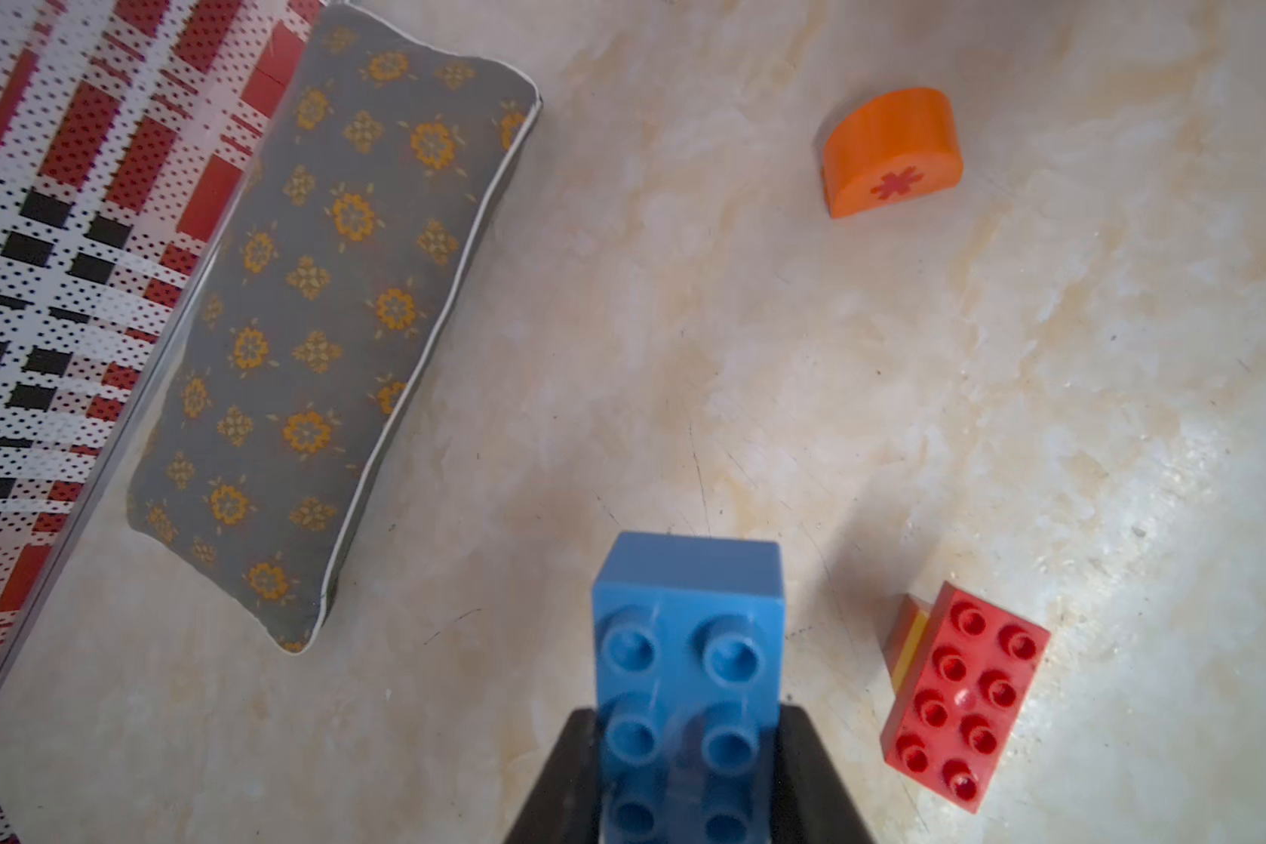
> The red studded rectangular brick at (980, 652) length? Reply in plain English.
0.063 m end to end.
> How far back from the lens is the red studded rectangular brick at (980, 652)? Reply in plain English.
That's 0.176 m.
